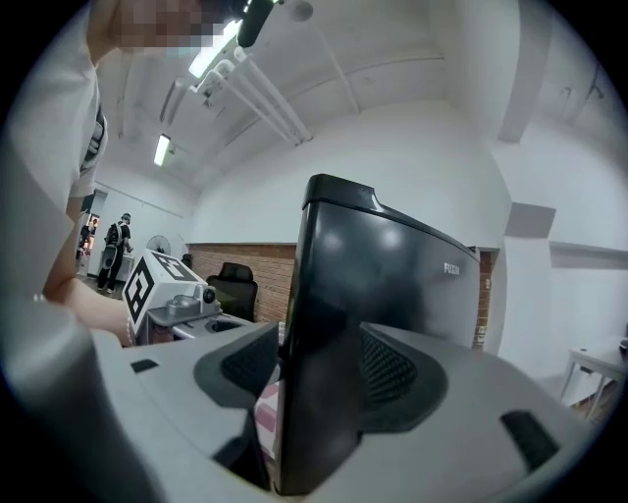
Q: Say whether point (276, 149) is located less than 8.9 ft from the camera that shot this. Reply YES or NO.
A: YES
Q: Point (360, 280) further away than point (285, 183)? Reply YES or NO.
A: NO
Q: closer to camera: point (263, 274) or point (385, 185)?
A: point (385, 185)
